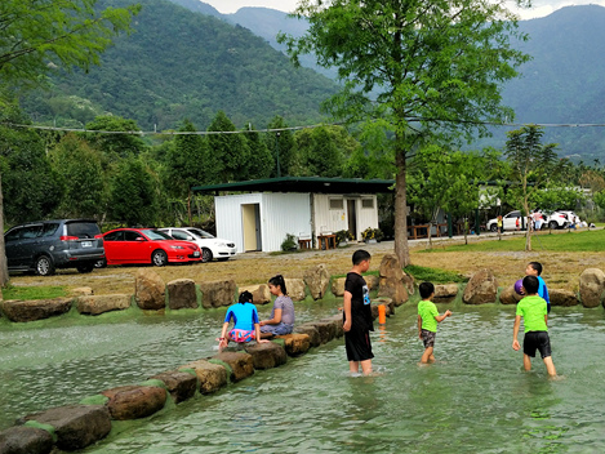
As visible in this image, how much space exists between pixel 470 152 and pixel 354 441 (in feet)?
45.7

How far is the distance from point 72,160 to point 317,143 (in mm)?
17218

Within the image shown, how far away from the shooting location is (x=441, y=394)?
22.9 feet

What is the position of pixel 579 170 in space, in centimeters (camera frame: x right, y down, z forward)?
(2720, -549, 6624)

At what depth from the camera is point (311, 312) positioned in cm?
1346

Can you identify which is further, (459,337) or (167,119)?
(167,119)

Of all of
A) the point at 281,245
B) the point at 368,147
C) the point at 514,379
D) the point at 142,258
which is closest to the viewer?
the point at 514,379

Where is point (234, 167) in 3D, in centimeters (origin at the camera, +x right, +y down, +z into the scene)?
(-447, -399, 4695)

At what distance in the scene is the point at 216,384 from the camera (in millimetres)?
7848

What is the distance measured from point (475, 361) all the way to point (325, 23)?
10.9 metres

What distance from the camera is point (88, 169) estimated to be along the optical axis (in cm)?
4177

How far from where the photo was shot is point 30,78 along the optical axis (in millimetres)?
20027

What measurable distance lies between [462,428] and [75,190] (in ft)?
128

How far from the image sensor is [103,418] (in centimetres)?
632

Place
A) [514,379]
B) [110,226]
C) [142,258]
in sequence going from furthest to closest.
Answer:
[110,226] > [142,258] > [514,379]

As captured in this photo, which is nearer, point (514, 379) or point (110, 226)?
point (514, 379)

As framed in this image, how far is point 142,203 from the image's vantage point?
1686 inches

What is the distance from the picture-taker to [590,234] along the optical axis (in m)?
37.2

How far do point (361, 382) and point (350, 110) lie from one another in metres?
11.2

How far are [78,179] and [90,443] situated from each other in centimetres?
3722

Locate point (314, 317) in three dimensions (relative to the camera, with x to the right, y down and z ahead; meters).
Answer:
(0.22, 1.64, 12.71)

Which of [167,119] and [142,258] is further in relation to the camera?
[167,119]

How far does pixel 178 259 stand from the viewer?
27344mm
